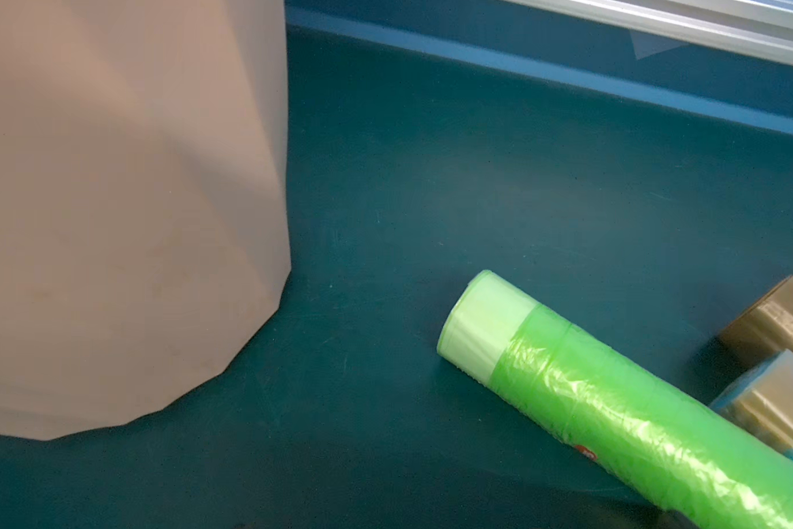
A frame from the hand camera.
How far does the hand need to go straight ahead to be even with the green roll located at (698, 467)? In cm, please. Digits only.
3.6

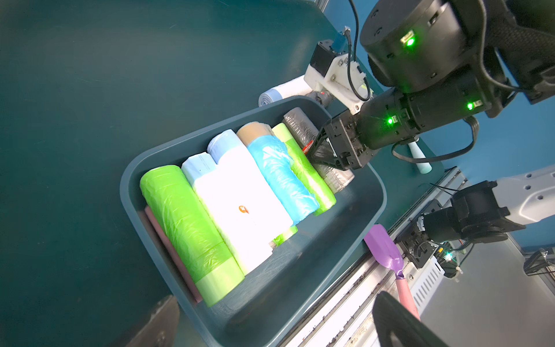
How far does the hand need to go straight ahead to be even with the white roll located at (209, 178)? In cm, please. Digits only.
14.6

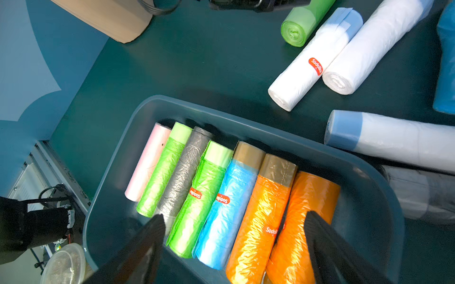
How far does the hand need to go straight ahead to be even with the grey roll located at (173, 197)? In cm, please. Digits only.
11.0

